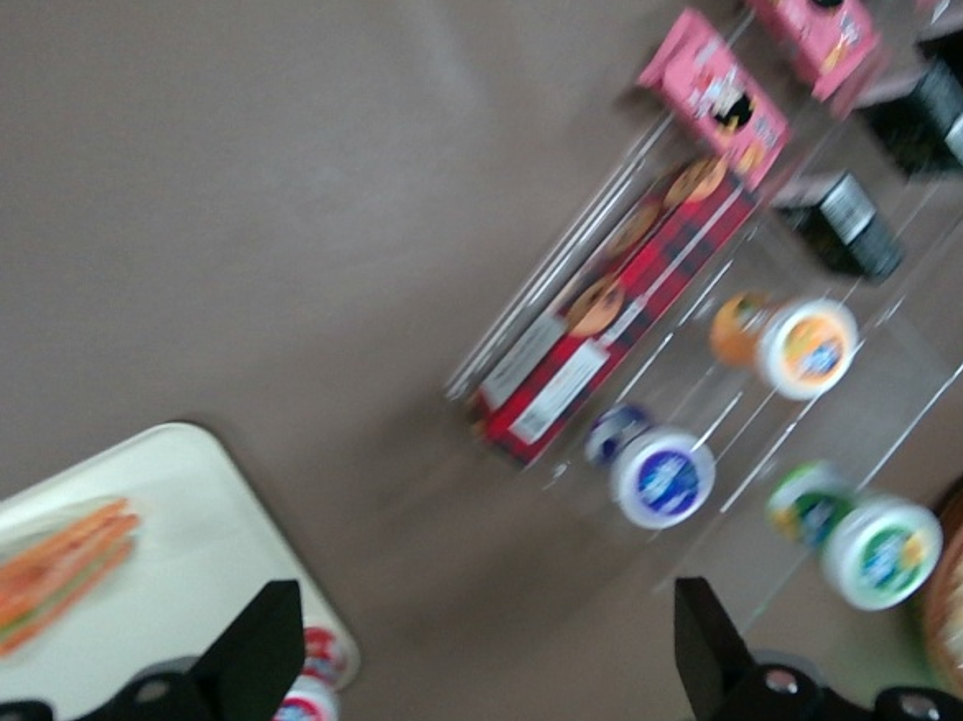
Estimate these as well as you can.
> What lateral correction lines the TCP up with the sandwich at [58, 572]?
Left 31.0 centimeters
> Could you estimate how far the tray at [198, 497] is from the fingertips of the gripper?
42.0 centimeters
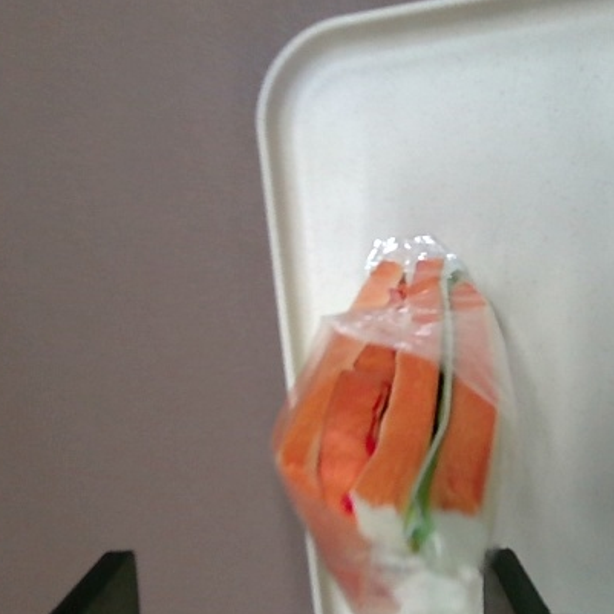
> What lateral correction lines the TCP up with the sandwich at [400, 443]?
Right 2.1 centimeters
